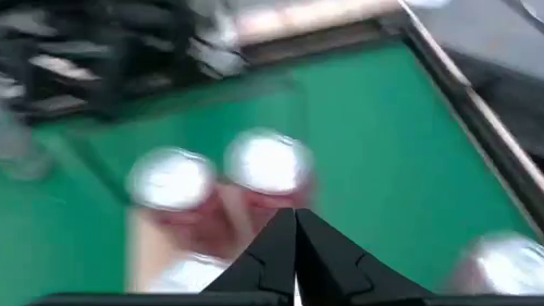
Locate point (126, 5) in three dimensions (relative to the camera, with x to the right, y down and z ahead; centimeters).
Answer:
(-13.9, -14.1, 33.7)

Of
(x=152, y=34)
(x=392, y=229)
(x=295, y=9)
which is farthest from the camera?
(x=295, y=9)

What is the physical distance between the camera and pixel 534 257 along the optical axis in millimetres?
253

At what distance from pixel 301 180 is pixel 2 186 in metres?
0.47

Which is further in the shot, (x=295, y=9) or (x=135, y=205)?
(x=295, y=9)

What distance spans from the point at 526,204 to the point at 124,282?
0.47 meters

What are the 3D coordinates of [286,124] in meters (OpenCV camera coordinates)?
(0.021, -0.040, 0.512)

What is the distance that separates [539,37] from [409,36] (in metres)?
1.70

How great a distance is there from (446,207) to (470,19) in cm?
194.5

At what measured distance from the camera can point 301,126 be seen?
508 millimetres

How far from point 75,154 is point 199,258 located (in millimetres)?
382

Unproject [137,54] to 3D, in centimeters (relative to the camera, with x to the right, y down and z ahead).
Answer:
(-13.5, -9.8, 35.3)

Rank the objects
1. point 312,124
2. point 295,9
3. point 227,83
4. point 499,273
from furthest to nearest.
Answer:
1. point 295,9
2. point 227,83
3. point 312,124
4. point 499,273

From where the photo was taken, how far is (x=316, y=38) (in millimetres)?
604

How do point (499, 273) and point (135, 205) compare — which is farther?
point (135, 205)

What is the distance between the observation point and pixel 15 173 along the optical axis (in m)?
0.49

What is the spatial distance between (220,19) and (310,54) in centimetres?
15.7

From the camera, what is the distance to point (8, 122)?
41.9 cm

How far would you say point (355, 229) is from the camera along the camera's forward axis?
1.350 ft

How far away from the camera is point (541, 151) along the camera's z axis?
74.0cm

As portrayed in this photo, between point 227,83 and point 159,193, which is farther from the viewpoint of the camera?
point 227,83

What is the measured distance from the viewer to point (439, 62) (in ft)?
1.78

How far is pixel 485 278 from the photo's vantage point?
0.26 m
